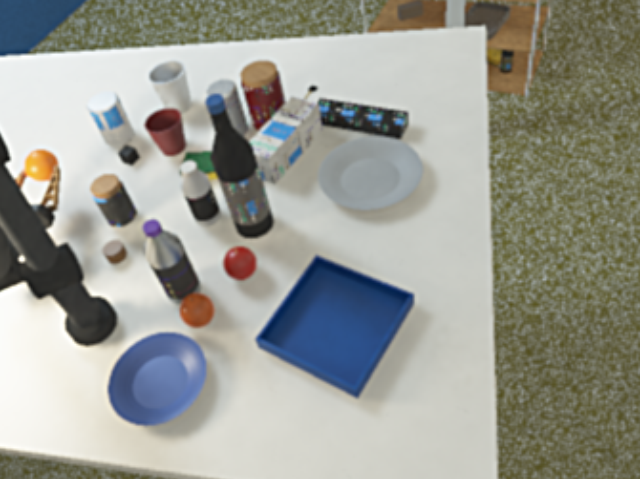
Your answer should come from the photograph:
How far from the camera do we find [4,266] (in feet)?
3.40

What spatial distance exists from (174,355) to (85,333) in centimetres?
16.5

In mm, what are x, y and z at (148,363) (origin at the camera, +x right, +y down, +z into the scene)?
(-288, 208, 1020)

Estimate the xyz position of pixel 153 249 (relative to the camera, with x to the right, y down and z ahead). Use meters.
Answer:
(-0.271, 0.016, 0.992)

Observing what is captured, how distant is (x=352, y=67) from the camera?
58.00 inches

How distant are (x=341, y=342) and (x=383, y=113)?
527 mm

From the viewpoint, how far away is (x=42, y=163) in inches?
47.41

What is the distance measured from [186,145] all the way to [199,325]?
19.86 inches

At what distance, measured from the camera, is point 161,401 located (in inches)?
38.25

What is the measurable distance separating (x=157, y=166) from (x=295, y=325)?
0.54 m

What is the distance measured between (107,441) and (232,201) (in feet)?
1.47

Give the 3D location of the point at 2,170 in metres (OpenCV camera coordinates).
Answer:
(-0.444, -0.096, 0.834)

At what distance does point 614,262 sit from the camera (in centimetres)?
210.9

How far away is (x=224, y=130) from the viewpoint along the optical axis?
1.00 metres

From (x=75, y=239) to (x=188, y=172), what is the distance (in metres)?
0.31

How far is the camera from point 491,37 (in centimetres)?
260.9

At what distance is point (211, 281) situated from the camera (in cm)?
111.9

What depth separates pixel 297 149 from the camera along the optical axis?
1.28 metres
